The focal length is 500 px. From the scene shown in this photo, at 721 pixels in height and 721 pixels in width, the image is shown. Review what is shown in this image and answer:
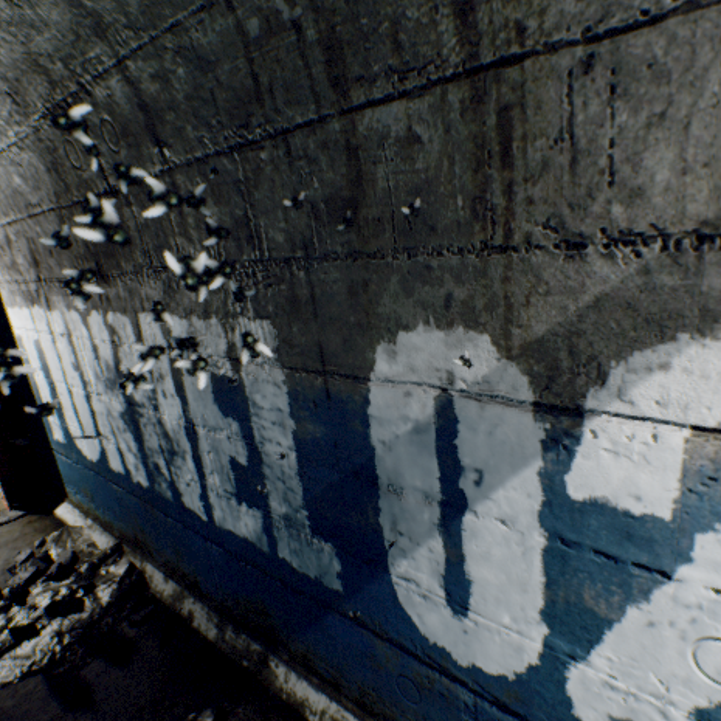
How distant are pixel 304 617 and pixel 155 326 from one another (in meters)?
1.41

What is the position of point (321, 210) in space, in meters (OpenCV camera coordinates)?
(-0.10, -0.40, 1.38)

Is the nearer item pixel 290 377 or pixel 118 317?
pixel 290 377

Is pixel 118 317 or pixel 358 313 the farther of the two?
pixel 118 317

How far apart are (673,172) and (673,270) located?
0.16 metres

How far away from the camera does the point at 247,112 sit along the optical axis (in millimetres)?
1448

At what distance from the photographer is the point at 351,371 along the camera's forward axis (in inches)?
57.6

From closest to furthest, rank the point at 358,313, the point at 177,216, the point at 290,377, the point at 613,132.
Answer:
the point at 613,132 → the point at 358,313 → the point at 290,377 → the point at 177,216

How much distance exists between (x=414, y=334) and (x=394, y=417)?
263mm

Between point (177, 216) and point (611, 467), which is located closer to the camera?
point (611, 467)

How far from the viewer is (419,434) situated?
134 centimetres

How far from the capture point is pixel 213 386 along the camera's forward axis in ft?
6.75

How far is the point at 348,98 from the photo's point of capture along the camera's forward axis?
1205 mm

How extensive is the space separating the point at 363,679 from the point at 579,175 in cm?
188

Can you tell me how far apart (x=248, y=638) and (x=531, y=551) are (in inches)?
73.0

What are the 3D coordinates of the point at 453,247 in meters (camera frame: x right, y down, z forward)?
(0.21, -0.25, 1.13)

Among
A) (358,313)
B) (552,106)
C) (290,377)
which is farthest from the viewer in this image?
(290,377)

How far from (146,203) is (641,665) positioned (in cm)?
217

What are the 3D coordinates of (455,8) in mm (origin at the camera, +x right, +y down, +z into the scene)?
(180, -651, 963)

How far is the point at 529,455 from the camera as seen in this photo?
1.11m

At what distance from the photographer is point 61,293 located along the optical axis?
117 inches

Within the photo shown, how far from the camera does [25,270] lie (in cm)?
331

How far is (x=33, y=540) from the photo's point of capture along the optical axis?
13.0 ft
